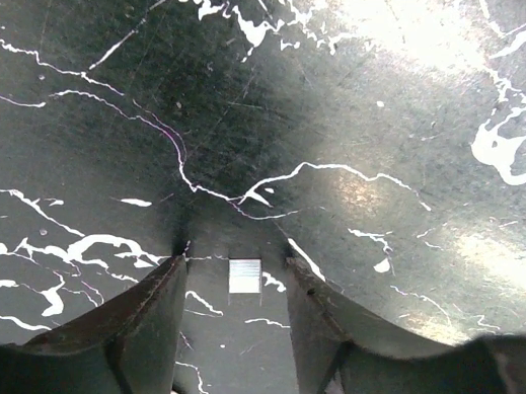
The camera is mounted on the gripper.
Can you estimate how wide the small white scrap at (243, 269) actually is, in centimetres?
1.2 centimetres.

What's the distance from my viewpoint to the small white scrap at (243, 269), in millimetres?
152 millimetres.

